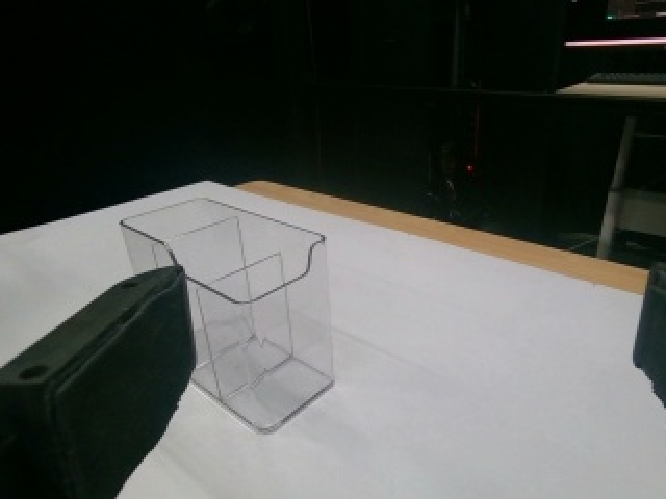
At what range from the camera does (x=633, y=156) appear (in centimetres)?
188.6

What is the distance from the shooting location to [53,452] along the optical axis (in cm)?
5.7

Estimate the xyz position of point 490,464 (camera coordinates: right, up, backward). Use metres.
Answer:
(0.082, -0.112, -0.229)

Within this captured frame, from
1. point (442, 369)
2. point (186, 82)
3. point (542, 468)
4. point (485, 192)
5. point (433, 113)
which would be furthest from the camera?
point (485, 192)

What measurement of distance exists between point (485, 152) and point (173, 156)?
132.3 centimetres

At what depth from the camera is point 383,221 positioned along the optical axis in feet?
1.947

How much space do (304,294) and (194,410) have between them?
0.106m

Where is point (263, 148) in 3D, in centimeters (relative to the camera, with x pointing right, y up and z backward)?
(-22.9, 33.7, -153.3)

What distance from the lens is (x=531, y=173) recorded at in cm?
165.2

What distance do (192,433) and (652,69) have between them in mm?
1742

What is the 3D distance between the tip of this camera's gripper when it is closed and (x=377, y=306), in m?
0.268

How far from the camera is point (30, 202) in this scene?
106.1 cm

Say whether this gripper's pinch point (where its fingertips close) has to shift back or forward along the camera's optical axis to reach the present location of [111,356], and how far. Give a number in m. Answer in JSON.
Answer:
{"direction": "back", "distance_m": 0.046}

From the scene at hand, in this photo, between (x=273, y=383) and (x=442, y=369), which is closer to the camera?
(x=273, y=383)

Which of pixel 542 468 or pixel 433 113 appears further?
pixel 433 113

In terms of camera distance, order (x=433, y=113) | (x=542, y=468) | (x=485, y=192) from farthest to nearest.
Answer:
1. (x=485, y=192)
2. (x=433, y=113)
3. (x=542, y=468)

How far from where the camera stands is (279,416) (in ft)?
0.855

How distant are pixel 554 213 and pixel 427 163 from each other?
2.208 ft

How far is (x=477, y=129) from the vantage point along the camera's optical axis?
201.4cm

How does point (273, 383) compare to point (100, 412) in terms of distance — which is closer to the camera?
point (100, 412)

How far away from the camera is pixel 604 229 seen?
1494 mm

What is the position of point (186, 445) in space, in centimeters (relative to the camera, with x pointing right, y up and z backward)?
(-8.0, -10.8, -25.6)

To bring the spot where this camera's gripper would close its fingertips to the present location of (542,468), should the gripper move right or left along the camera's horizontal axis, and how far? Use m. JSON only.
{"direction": "right", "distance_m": 0.089}

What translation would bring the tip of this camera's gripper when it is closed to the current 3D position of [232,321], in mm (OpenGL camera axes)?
(-69, -29, -120)

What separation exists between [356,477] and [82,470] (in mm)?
196

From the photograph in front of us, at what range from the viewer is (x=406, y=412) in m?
0.266

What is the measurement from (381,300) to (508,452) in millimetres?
172
